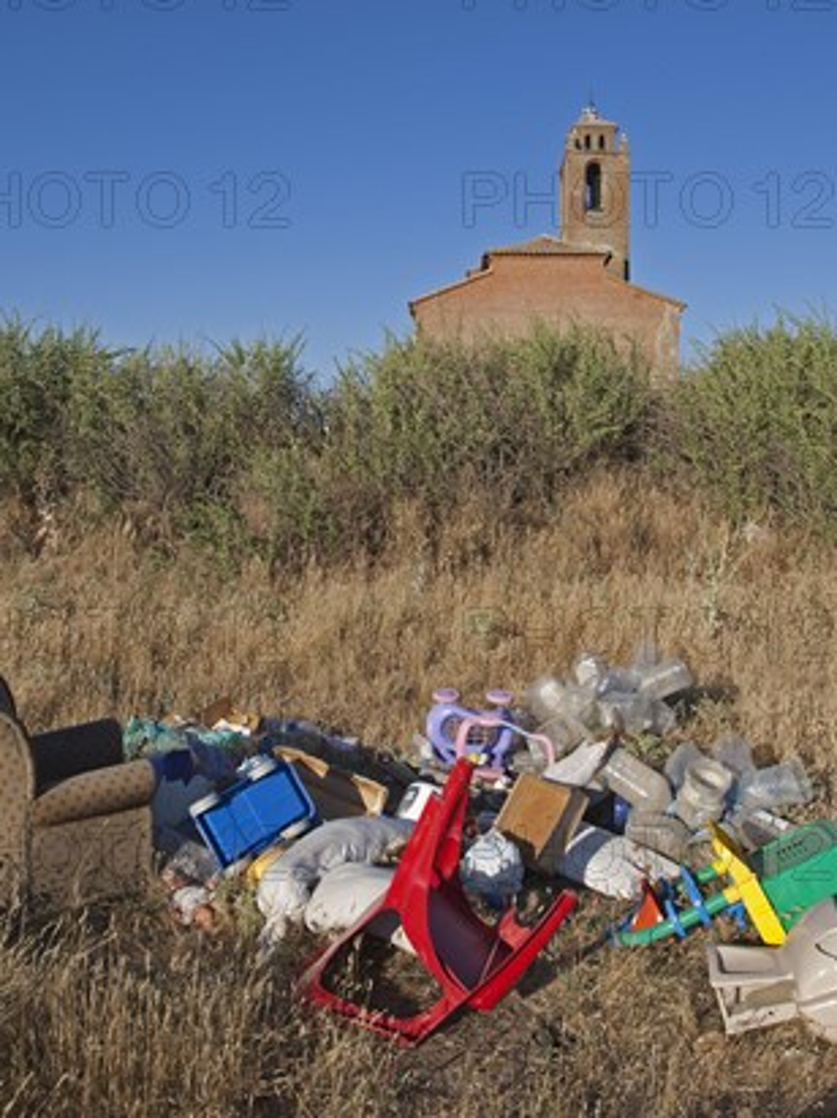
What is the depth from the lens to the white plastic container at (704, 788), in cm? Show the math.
Edge pixels: (716, 760), (692, 829)
Actual size across the view ≈ 28.3 cm
Size in the image = √((716 - 692)² + (829 - 760)²) = 73 px
Focal length ≈ 1160 px
Distance = focal length · actual size / size in the image = 1160 · 28.3 / 73 = 449.7 cm
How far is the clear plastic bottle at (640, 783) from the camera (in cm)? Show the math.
Edge pixels: (606, 762), (669, 805)
Actual size across the view ≈ 30.8 cm
Size in the image = √((669 - 606)² + (805 - 762)²) = 76 px
Distance = focal length · actual size / size in the image = 1160 · 30.8 / 76 = 470.1 cm
